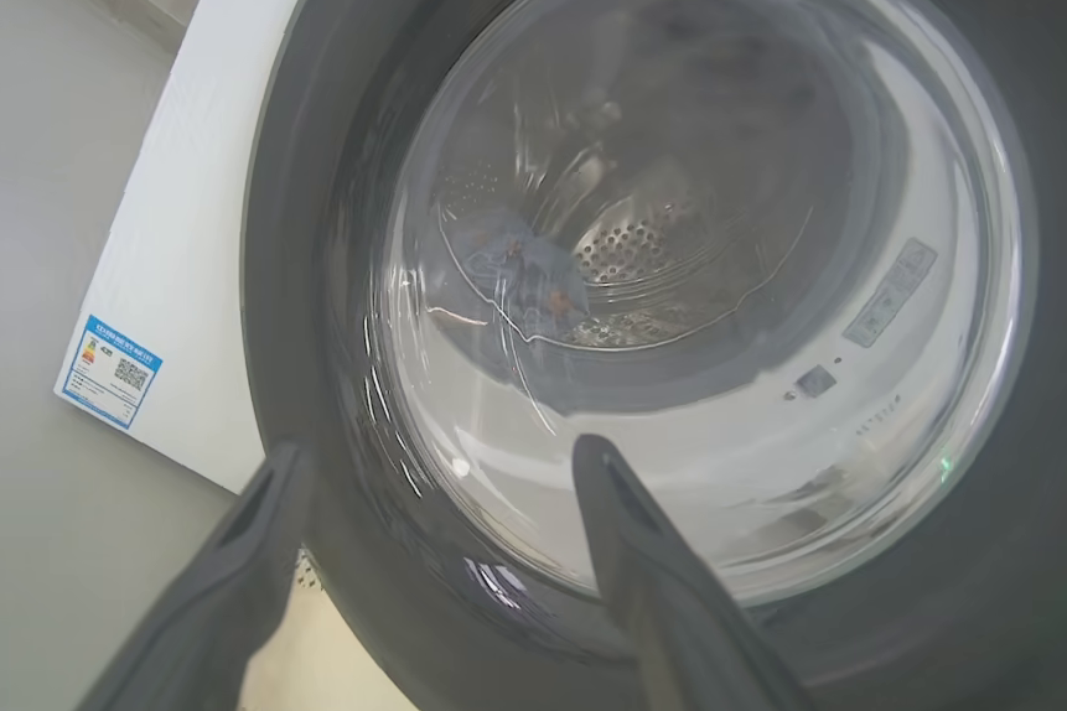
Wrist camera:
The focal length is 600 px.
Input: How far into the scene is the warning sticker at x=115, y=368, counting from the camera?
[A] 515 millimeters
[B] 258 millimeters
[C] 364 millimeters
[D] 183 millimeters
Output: [A] 515 millimeters
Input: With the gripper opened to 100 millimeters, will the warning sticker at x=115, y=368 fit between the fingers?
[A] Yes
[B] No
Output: [A] Yes
